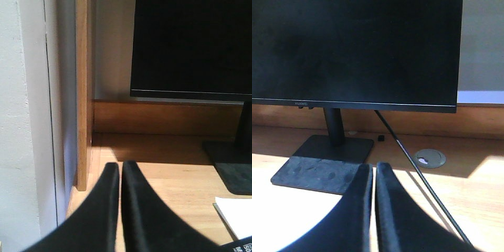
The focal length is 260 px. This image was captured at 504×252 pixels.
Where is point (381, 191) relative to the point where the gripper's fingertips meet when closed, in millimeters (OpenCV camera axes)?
(3, -2, -28)

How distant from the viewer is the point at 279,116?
2.413 feet

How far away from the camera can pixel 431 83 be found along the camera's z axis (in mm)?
391

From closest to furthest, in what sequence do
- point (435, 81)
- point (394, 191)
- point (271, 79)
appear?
point (394, 191) → point (435, 81) → point (271, 79)

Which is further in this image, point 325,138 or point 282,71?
point 325,138

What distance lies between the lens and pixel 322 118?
699 millimetres

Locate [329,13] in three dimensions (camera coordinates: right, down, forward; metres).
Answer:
(-0.073, -0.170, 0.386)

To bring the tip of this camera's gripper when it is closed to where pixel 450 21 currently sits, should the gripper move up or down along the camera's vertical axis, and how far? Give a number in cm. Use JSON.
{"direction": "up", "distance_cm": 16.5}

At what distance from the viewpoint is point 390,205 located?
8.2cm

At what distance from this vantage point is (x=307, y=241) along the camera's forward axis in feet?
0.205

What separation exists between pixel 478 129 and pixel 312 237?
1.941 feet

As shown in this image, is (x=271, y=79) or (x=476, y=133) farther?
(x=476, y=133)

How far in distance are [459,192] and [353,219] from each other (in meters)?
0.436

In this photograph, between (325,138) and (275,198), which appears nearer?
(275,198)

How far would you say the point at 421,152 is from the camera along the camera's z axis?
0.584m

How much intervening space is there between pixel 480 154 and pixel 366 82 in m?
0.306

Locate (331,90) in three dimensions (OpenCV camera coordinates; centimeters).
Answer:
(-8.1, -6.2, 44.6)

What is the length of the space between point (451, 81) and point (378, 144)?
0.941 ft

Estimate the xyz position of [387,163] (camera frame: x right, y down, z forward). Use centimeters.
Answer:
(0.4, 1.7, 11.5)

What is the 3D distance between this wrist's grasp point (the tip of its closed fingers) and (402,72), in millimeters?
297

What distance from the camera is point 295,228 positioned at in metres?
0.419

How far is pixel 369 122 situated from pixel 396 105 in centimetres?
25.1

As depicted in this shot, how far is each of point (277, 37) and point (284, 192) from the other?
0.286m

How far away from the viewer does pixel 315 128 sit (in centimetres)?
72.1

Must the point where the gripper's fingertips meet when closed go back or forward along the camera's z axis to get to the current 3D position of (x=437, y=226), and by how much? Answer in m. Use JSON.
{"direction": "back", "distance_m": 0.050}

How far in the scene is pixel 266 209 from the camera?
1.522 ft

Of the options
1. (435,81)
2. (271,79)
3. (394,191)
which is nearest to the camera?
(394,191)
